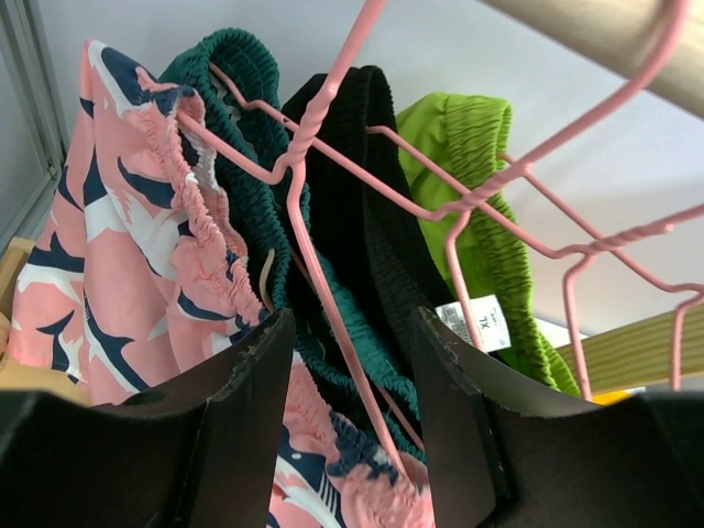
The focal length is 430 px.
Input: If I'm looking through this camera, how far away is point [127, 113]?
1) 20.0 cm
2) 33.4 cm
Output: 1)
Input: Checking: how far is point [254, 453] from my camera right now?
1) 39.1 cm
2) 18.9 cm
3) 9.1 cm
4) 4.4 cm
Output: 3)
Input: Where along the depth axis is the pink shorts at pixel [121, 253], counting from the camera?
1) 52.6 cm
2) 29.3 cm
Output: 2)
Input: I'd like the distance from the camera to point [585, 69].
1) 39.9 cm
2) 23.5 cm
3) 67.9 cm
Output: 1)
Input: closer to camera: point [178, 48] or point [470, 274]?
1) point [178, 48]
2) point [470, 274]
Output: 2)
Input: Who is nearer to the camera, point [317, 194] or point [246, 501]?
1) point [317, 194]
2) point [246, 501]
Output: 2)
